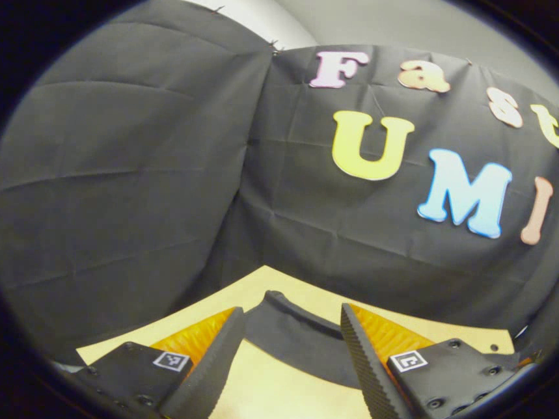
> Which is farther away in this picture, the surface at [394, 247] or the surface at [336, 246]?
The surface at [336, 246]
> Identify the one closer to the camera: the surface at [155, 194] or the jeans seen at [300, 341].
The jeans seen at [300, 341]
> Is it the surface at [243, 274] or the surface at [326, 263] that's farther from the camera?
The surface at [243, 274]
> depth of the surface at [154, 132]
Answer in centimeters. No need to be exact.
79 centimetres
> Are the camera and the surface at [449, 257] separated by more than 35 centimetres? Yes or no?
Yes
> How far from the surface at [155, 194] is the jeans seen at [300, 341]? Answer in centimeters. No need to be exact.
92 centimetres
> Give an estimate of the distance between the surface at [243, 274] and the surface at [336, 246]. Answer in centimeters. No need to be exact.
71 centimetres
